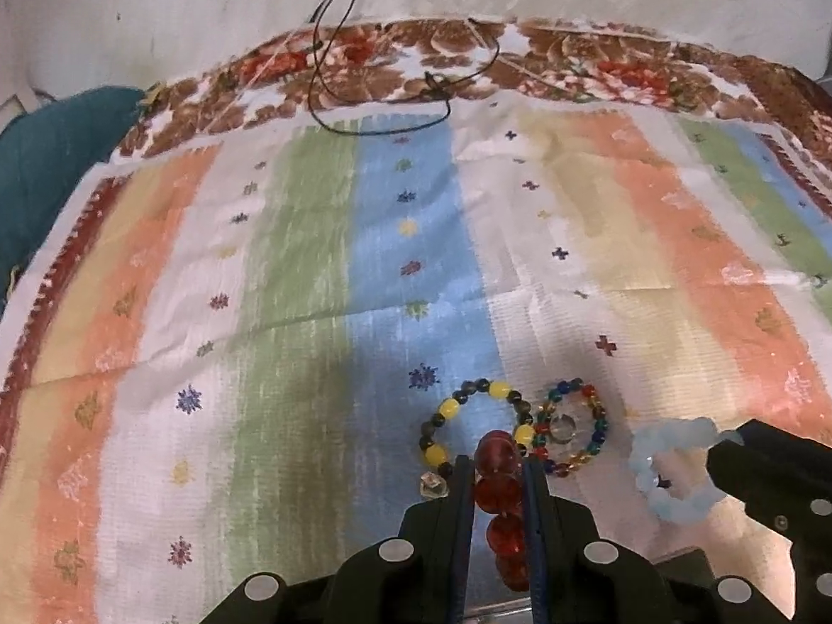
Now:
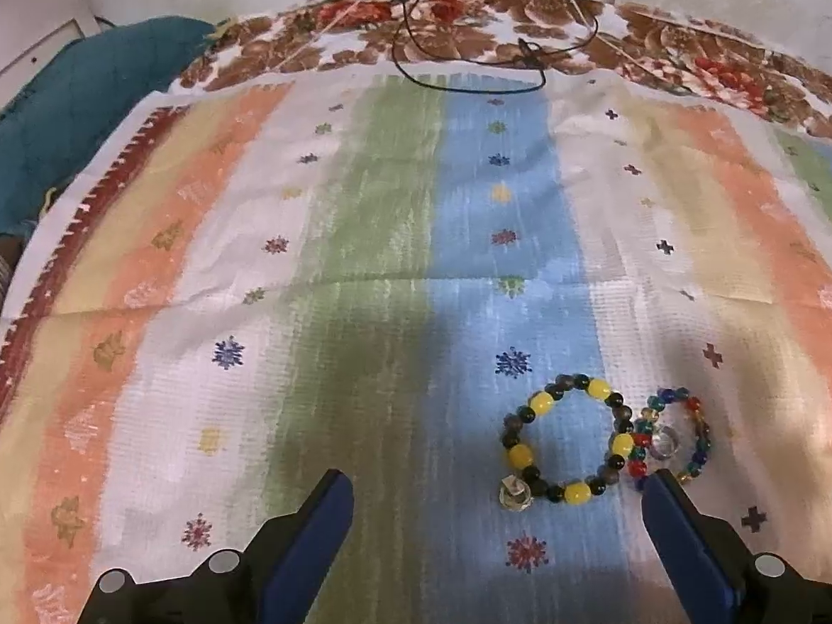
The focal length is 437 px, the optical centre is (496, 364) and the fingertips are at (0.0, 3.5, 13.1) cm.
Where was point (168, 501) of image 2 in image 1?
[152, 531]
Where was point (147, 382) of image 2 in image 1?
[124, 433]
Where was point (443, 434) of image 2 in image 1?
[370, 444]
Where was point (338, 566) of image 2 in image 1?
[295, 566]
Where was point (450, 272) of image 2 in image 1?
[365, 305]
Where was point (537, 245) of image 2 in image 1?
[441, 269]
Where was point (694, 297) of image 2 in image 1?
[588, 295]
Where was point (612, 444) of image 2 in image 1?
[515, 435]
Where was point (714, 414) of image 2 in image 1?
[609, 398]
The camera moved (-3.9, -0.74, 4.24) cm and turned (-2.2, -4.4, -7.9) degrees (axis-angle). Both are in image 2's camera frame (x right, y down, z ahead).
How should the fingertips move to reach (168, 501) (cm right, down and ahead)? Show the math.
In image 1: (152, 531)
Lens distortion: too large to triangulate
Depth by eye ≈ 19.4 cm
Right of the camera ≈ -19.3 cm
Down from the camera ≈ 8.1 cm
From the fingertips = (right, down, depth) - fingertips = (-19.3, 8.1, 19.4) - (0.0, 3.5, 13.1) = (-19.3, 4.6, 6.3) cm
Between the fingers? no
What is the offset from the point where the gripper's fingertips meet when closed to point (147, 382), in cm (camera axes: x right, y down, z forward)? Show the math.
In image 1: (124, 433)
Lens distortion: too large to triangulate
Depth by eye ≈ 23.0 cm
Right of the camera ≈ -24.1 cm
Down from the camera ≈ 1.2 cm
From the fingertips = (right, down, depth) - fingertips = (-24.1, 1.2, 23.0) - (0.0, 3.5, 13.1) = (-24.1, -2.3, 9.9) cm
Between the fingers? no
